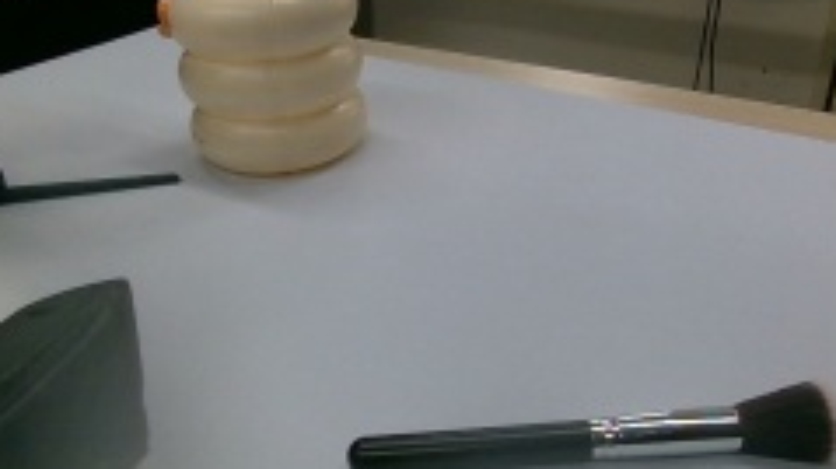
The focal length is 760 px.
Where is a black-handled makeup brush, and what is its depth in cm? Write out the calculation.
Pixel: (589, 442)
Endpoints: (357, 437), (833, 422)
Size in the image = sqrt((833 - 357)^2 + (437 - 422)^2) = 476 px
Physical size: about 14.4 cm
Distance from the camera = focal length * physical size / size in the image = 760 * 14.4 / 476 = 23.0 cm
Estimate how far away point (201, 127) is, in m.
0.423
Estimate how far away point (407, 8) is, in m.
1.804
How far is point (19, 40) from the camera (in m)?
1.002
